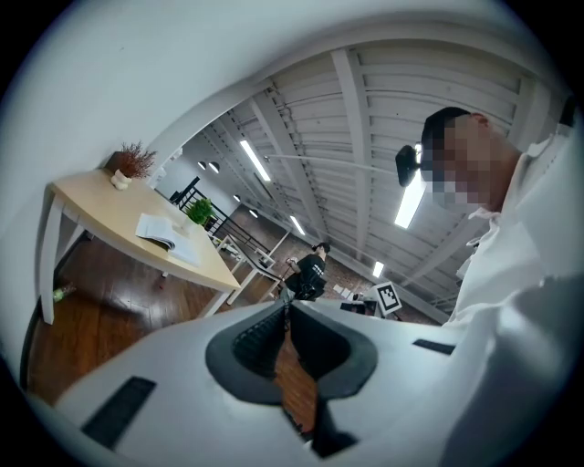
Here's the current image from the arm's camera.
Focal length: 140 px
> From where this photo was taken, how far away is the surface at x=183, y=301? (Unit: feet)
~3.8 ft
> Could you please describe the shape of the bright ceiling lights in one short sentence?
They are long, straight and narrow.
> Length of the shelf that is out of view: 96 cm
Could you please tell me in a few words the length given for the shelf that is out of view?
96 cm
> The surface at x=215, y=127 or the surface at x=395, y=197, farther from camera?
The surface at x=215, y=127
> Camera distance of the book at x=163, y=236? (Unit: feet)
~1.5 ft
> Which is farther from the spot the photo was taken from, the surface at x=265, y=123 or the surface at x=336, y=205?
The surface at x=336, y=205
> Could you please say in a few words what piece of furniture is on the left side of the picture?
A wooden-topped table
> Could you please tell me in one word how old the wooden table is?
Unknown
